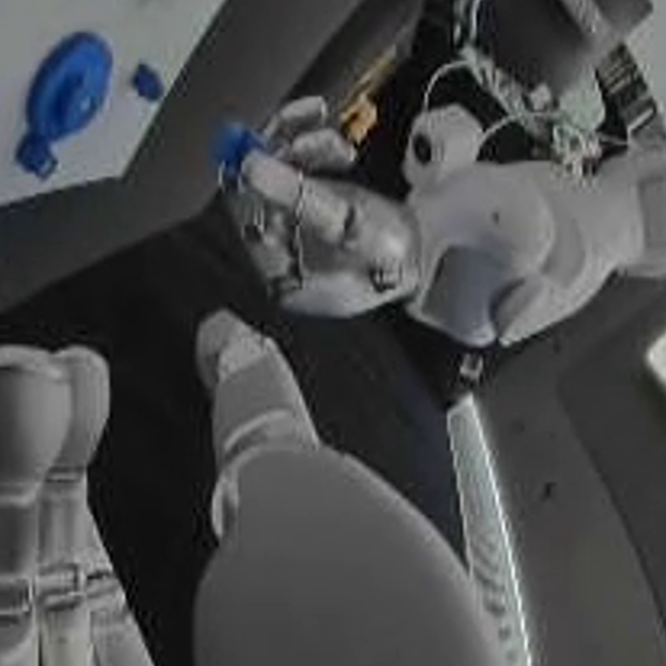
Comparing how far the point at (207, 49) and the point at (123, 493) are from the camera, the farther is the point at (123, 493).
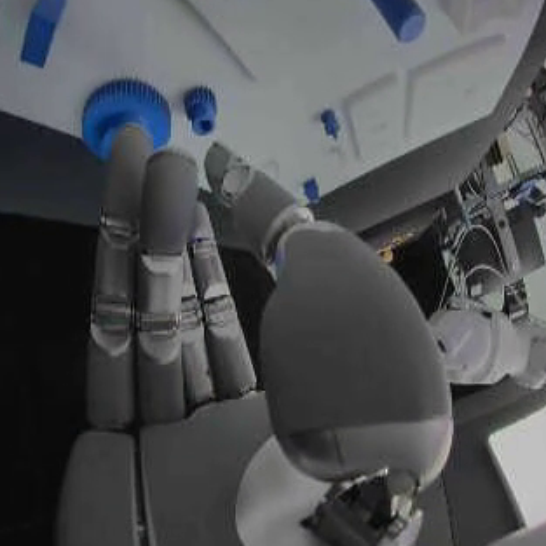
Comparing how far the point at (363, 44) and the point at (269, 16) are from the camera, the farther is the point at (363, 44).
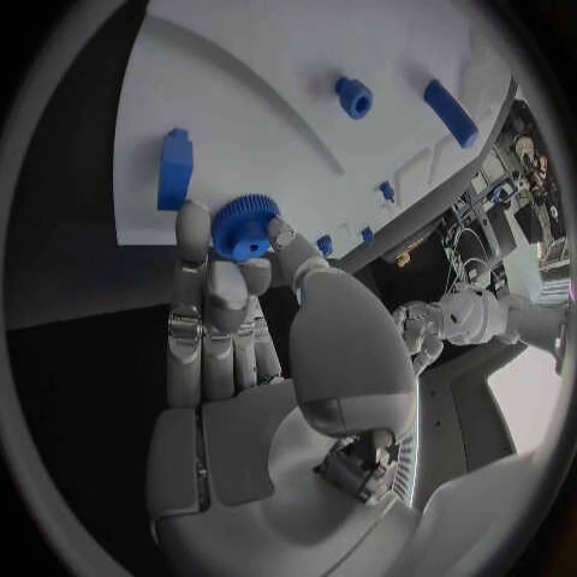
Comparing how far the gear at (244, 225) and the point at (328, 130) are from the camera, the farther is the gear at (244, 225).
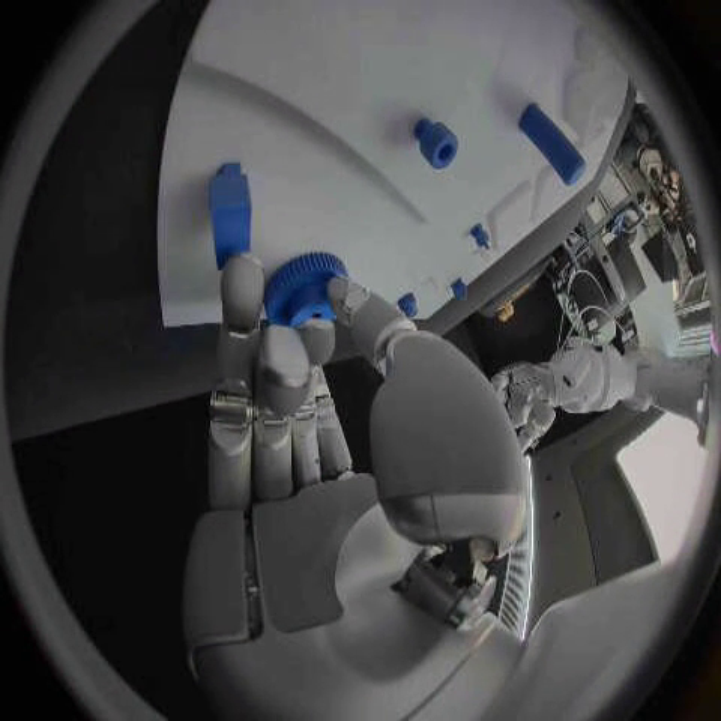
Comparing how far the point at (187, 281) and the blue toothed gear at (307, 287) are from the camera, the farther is the blue toothed gear at (307, 287).
